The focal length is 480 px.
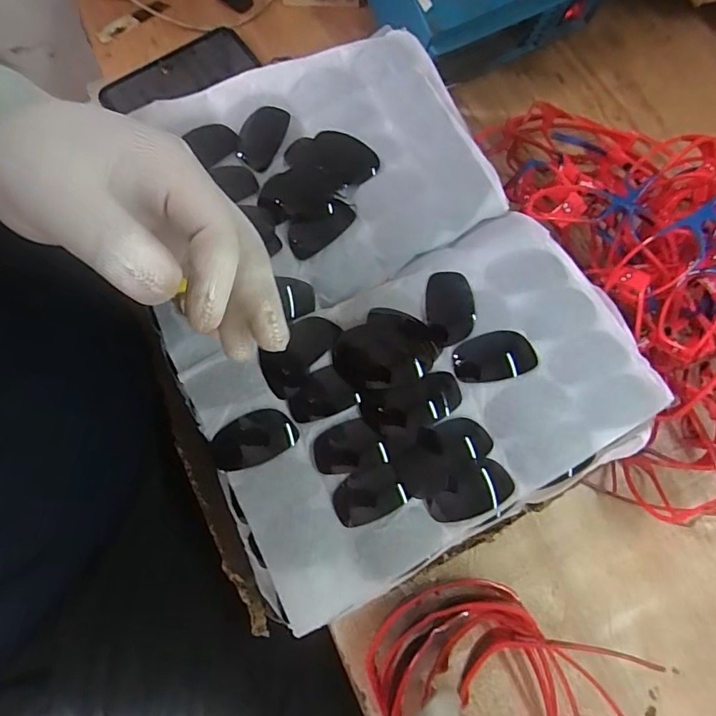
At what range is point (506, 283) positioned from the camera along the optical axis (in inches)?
13.49

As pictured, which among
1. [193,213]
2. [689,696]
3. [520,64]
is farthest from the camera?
[520,64]

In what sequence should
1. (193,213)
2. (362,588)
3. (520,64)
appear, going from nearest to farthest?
(193,213) < (362,588) < (520,64)

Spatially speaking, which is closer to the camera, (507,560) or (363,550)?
(363,550)

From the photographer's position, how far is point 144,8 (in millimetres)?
532

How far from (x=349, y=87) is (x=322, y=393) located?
0.806 ft

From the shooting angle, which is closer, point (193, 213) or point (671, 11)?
point (193, 213)

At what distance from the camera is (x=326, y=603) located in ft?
0.934

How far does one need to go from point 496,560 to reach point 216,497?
237mm

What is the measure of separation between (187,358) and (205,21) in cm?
45.8

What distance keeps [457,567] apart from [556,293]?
0.236 metres

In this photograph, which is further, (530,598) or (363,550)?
(530,598)

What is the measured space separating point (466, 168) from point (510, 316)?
12.4 centimetres

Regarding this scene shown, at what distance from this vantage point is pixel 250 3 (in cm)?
56.5

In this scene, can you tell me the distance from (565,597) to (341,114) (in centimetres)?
43.4

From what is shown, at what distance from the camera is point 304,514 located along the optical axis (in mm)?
300

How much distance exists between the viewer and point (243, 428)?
341 mm

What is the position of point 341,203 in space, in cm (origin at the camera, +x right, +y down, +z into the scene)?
(-1.3, -11.8, 36.8)

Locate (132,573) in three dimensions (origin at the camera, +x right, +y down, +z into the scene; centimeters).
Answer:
(-18.0, 17.2, 38.2)

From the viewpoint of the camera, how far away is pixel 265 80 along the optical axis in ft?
1.256

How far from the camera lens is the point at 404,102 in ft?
1.243

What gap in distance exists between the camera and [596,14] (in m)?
0.559

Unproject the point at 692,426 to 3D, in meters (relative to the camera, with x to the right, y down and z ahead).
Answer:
(0.291, 0.060, 0.417)
